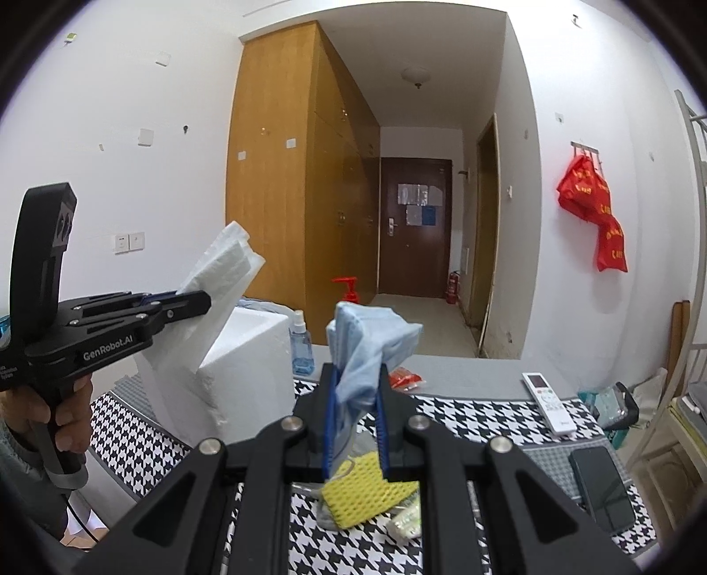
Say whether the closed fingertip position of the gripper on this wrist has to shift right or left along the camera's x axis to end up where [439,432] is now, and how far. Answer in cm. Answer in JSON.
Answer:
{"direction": "right", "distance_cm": 2.4}

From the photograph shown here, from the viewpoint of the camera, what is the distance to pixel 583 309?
3.509 ft

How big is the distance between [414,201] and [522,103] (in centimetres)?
262.3

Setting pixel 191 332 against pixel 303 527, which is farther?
pixel 303 527

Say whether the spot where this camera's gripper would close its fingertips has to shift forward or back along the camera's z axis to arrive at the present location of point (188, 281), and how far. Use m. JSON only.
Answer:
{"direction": "forward", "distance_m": 0.047}

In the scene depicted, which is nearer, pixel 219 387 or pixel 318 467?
pixel 318 467

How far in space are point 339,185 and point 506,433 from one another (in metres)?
2.014

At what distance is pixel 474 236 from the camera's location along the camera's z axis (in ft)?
8.702

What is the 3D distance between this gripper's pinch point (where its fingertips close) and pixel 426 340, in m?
2.461

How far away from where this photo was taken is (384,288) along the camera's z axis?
404.2cm

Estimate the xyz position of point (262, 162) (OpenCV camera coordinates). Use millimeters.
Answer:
(-557, -841, 1427)

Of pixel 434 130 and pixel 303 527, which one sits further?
pixel 434 130

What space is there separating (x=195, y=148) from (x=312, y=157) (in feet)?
2.352

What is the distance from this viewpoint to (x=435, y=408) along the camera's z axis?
41.0cm

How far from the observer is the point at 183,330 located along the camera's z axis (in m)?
0.173

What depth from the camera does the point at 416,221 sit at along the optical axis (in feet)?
12.087

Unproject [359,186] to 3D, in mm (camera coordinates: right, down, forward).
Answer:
(52, -1154, 2566)

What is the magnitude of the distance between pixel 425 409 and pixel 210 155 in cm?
172.8

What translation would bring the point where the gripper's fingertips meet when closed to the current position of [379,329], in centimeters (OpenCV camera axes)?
(1.1, -2.4, -0.6)

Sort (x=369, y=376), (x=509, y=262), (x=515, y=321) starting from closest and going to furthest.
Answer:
1. (x=369, y=376)
2. (x=515, y=321)
3. (x=509, y=262)

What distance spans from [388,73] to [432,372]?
2669 millimetres

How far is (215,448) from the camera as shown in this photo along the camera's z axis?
2.38 inches

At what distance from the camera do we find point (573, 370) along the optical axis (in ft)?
3.793

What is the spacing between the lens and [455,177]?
3361 mm

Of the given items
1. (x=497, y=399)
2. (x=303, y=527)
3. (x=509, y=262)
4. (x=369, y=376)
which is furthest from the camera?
(x=509, y=262)

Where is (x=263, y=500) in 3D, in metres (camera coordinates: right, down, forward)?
(-0.020, 0.044, 0.046)

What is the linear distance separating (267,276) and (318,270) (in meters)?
0.340
